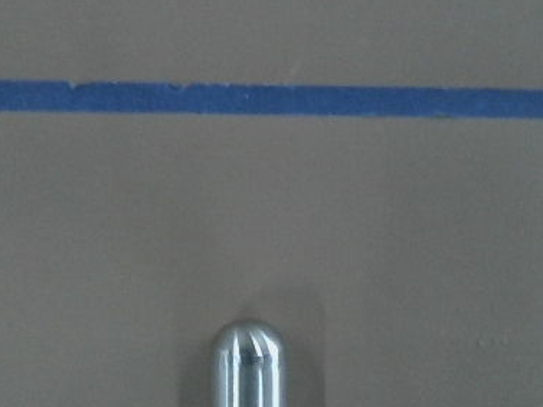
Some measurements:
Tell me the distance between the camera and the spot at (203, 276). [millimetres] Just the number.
219
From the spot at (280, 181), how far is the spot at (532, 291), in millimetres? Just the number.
95
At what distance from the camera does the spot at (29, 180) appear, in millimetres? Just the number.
215
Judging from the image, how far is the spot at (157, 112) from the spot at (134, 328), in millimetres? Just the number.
70
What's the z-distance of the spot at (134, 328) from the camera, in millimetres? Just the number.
218
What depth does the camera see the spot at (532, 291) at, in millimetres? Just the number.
227
